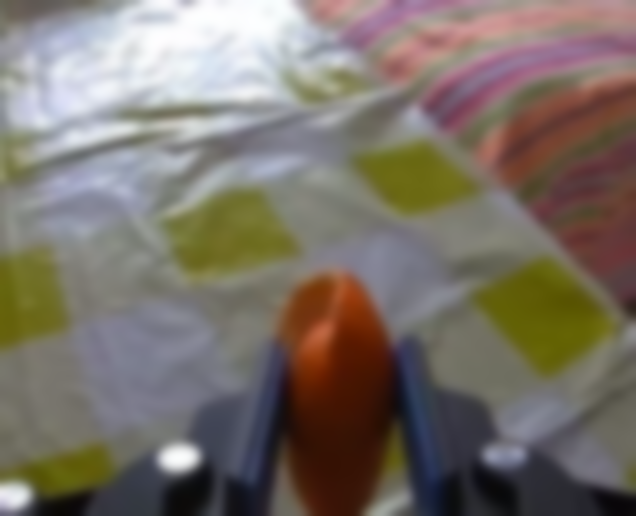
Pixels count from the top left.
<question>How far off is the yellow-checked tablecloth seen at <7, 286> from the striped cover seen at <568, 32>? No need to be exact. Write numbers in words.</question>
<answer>twenty-one inches</answer>
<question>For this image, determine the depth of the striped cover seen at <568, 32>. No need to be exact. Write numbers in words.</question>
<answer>nineteen inches</answer>
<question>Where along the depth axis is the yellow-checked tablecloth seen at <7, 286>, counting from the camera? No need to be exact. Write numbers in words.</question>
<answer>nine inches</answer>
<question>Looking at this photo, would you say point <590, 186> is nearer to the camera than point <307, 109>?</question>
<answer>no</answer>
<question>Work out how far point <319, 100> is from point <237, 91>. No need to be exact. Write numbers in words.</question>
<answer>two inches</answer>
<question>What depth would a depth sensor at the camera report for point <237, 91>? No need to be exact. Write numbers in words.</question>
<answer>fourteen inches</answer>
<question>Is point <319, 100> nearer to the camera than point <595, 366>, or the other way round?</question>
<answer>point <595, 366></answer>
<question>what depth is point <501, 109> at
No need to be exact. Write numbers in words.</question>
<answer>fifteen inches</answer>
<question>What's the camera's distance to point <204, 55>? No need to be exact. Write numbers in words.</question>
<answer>fifteen inches</answer>
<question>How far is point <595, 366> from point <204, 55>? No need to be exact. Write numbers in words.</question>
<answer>thirteen inches</answer>
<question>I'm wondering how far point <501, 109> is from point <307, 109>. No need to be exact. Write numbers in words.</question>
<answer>six inches</answer>
